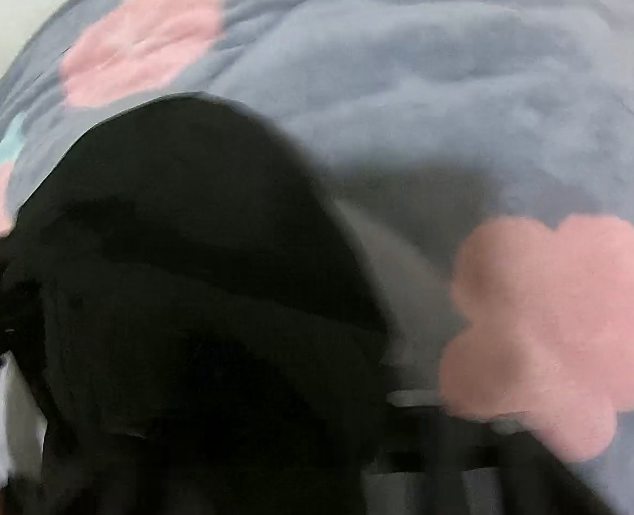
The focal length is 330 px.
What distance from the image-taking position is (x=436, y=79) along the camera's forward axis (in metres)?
0.176

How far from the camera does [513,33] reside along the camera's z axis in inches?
6.62

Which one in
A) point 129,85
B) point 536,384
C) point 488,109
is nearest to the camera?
point 536,384

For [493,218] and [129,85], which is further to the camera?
[129,85]

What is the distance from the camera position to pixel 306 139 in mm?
188

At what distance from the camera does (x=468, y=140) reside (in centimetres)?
16.6

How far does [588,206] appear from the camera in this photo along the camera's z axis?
0.464 feet

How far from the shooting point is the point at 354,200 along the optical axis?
0.558 ft

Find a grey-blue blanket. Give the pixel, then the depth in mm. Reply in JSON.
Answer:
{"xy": [461, 80], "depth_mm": 172}

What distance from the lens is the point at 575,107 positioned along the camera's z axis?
0.152m

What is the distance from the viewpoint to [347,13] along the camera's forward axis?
0.204 metres

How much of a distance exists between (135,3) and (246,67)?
8.56 inches

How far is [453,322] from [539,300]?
0.047 meters

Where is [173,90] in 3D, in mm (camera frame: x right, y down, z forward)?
(-115, -133, 228)

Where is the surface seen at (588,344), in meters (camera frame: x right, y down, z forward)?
(0.139, 0.045, 0.126)

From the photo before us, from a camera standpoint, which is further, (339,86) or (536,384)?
(339,86)

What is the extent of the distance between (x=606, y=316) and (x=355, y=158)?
0.166 m

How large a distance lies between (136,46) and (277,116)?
19.8 centimetres

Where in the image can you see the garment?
(196, 302)
